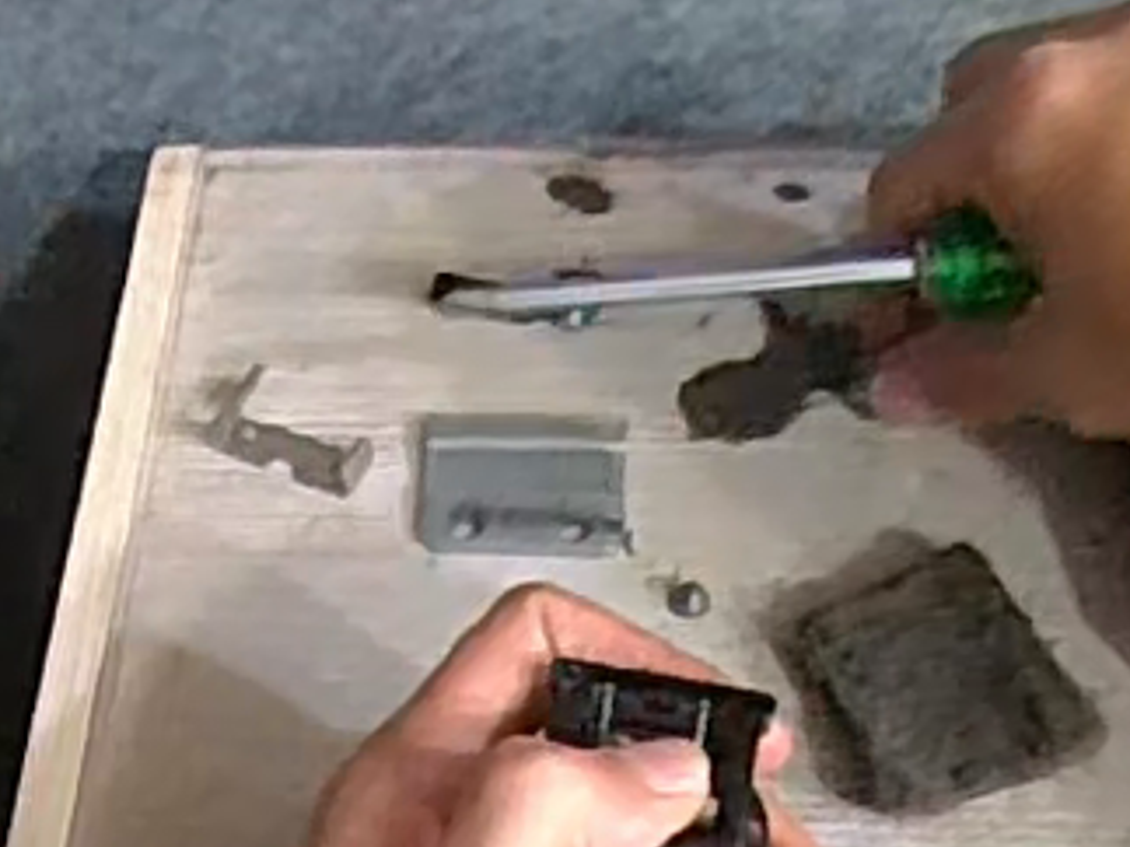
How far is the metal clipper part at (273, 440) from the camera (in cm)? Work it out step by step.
Endpoints: (209, 387), (358, 486)
Physical size ≈ 4.2 cm
Size in the image = √((358 - 209)² + (486 - 387)²) = 179 px
Focal length ≈ 1950 px
Distance = focal length × physical size / size in the image = 1950 × 4.2 / 179 = 45.8 cm
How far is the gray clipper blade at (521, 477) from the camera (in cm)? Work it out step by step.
Endpoints: (414, 485), (625, 485)
Physical size ≈ 4.9 cm
Size in the image = 625 - 414 = 211 px
Distance = focal length × physical size / size in the image = 1950 × 4.9 / 211 = 45.3 cm
